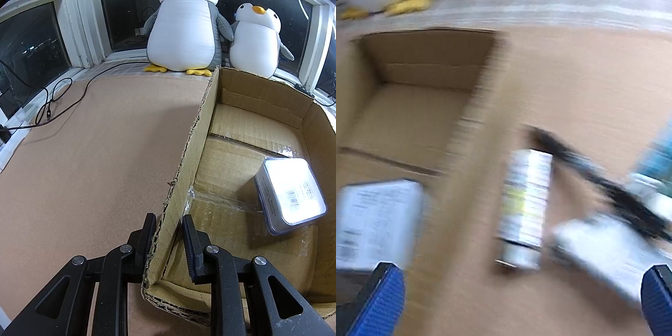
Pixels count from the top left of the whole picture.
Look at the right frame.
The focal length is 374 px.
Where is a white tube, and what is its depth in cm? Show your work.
Position in the image: (523, 210)
Edges: (502, 206), (545, 212)
Size in the image = sqrt((545 - 502)^2 + (212 - 206)^2) = 43 px
Actual size: about 2.9 cm
Depth = focal length * actual size / size in the image = 374 * 2.9 / 43 = 25.2 cm
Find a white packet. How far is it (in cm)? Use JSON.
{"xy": [609, 252], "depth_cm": 19.9}
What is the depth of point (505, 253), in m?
0.229
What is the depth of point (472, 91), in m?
0.309
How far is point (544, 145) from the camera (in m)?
0.262
